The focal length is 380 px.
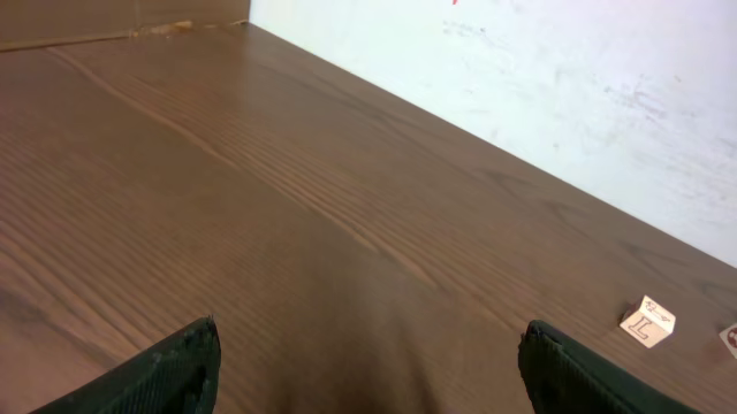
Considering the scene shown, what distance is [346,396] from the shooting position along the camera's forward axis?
0.764ft

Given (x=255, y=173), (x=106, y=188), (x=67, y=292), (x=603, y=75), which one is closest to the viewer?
(x=67, y=292)

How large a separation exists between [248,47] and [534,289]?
54.5 centimetres

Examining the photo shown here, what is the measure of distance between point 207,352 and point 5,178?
30.9 cm

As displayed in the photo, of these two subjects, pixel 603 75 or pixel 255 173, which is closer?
pixel 255 173

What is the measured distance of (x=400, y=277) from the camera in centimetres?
32.1

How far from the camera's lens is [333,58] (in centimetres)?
64.6

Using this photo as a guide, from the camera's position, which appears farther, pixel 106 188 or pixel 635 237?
pixel 635 237

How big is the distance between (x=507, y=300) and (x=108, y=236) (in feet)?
1.07

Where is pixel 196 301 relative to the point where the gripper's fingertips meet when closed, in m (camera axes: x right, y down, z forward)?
(-0.117, 0.030, 0.155)

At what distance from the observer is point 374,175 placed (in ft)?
1.41

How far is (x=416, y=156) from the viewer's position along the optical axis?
489 millimetres

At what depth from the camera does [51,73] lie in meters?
0.39

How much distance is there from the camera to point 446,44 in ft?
1.82

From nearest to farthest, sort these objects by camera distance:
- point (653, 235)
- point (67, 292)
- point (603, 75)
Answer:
1. point (67, 292)
2. point (603, 75)
3. point (653, 235)

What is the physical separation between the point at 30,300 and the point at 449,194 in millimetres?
376

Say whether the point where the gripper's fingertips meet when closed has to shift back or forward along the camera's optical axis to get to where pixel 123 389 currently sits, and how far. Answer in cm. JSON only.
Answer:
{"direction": "back", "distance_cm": 3.5}

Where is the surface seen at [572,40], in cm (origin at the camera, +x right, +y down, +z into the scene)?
(26.4, -22.0, 48.6)

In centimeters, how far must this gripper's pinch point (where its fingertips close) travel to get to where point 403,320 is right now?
20.2

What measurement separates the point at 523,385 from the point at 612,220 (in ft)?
1.14

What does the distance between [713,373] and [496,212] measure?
9.74 inches

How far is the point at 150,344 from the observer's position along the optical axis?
22.1 centimetres

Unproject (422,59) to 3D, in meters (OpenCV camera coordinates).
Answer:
(0.078, -0.232, 0.581)

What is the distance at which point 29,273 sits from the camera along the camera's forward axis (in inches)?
9.13

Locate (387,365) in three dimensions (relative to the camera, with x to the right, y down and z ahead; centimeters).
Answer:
(1.1, 10.8, 25.7)

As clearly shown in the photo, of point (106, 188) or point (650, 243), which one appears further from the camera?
point (650, 243)

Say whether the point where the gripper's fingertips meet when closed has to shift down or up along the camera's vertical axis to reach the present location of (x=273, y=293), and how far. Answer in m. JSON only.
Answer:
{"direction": "down", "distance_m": 0.029}
